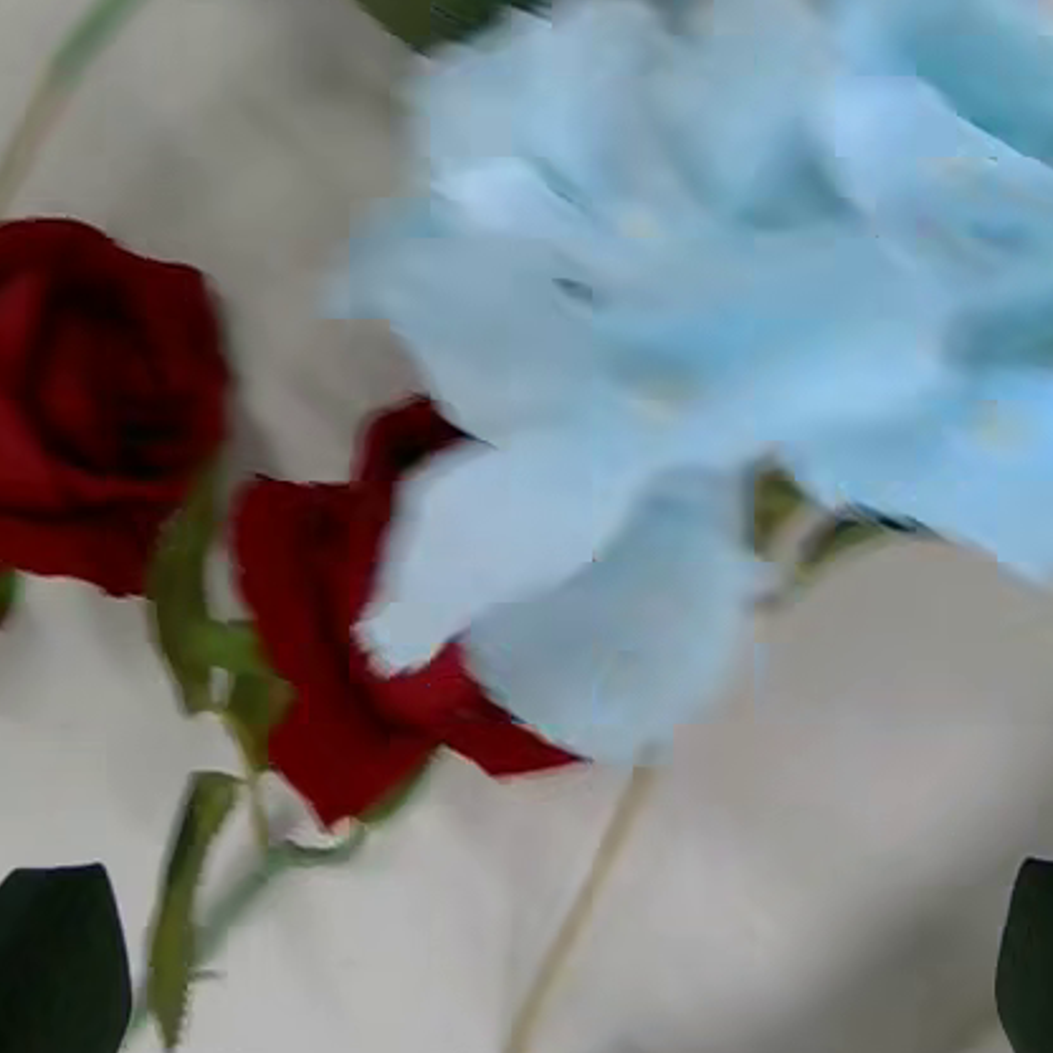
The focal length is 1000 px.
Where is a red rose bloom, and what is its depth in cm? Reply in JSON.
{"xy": [77, 396], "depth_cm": 20.2}
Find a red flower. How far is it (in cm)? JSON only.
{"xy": [305, 570], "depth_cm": 18.1}
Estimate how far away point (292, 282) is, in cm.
24.4
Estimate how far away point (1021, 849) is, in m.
0.221
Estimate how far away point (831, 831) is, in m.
0.231
